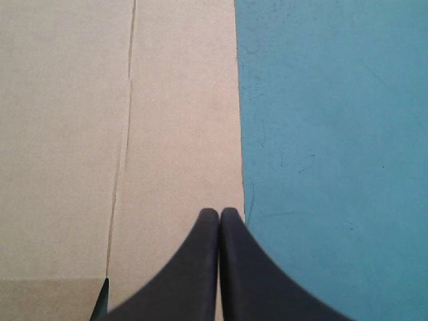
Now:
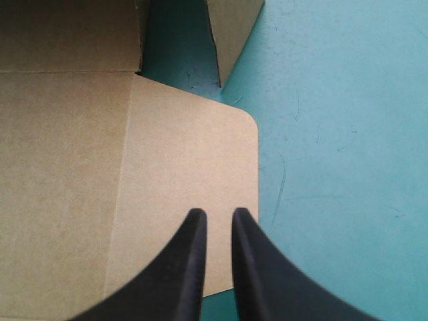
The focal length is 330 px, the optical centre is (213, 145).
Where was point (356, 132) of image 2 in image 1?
[314, 155]
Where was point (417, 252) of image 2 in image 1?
[369, 260]
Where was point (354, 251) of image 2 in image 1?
[315, 261]
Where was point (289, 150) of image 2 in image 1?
[257, 173]
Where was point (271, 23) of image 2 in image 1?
[238, 61]
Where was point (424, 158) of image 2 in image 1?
[373, 176]
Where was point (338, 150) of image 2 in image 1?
[299, 171]
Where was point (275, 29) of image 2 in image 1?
[242, 66]
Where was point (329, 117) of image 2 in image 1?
[291, 143]
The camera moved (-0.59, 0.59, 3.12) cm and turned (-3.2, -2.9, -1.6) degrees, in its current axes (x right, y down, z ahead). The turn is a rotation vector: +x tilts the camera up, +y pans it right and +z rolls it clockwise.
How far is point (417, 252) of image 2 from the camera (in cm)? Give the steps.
In image 1: (369, 260)
Lens distortion: small
Without the rotation = (369, 260) rotated by (3.2, 2.9, 1.6) degrees = (384, 247)
Disparity in x = 384 − 417 = -33 px
Pixels from centre = 384 − 213 = 171 px
Depth = (focal length × move right − pixels from centre × move ahead) / disparity = (330 × (-0.59) − 171 × 3.12) / (-33) = (-194.7 − 533.52) / (-33) = -728.22 / (-33) = 22.1 cm
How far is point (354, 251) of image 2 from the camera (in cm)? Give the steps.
In image 1: (315, 261)
Lens distortion: small
Without the rotation = (315, 261) rotated by (3.2, 2.9, 1.6) degrees = (329, 245)
Disparity in x = 329 − 354 = -25 px
Pixels from centre = 329 − 213 = 116 px
Depth = (focal length × move right − pixels from centre × move ahead) / disparity = (330 × (-0.59) − 116 × 3.12) / (-25) = (-194.7 − 361.92) / (-25) = -556.62 / (-25) = 22.3 cm
